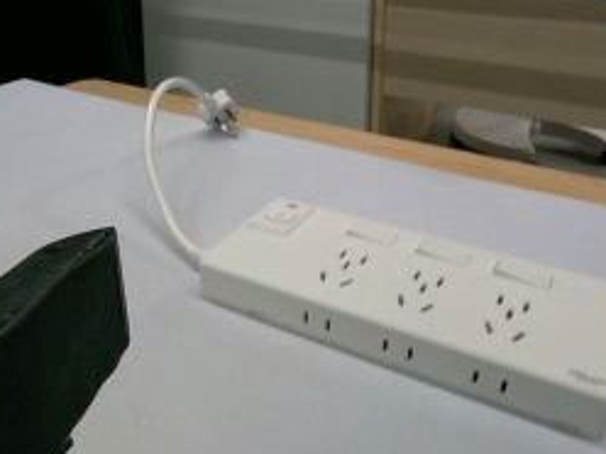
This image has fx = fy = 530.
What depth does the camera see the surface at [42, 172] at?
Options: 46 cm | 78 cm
46 cm
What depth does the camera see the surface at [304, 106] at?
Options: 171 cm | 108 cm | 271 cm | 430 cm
171 cm
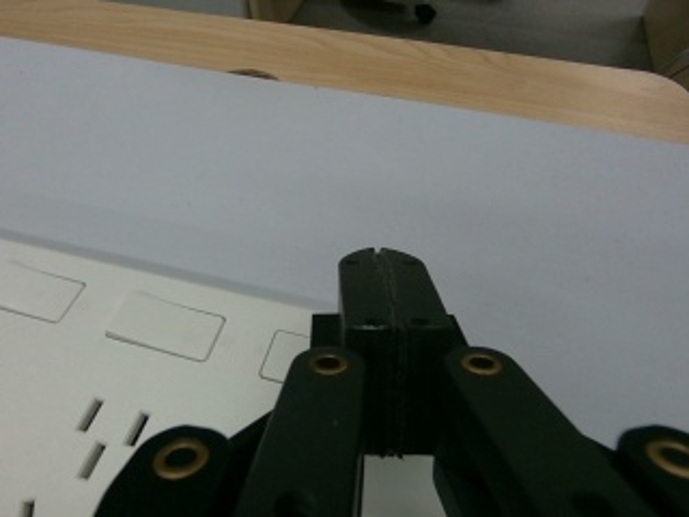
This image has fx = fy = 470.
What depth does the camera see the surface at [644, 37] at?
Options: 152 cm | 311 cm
152 cm
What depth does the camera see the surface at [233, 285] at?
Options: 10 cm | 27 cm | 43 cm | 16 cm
16 cm
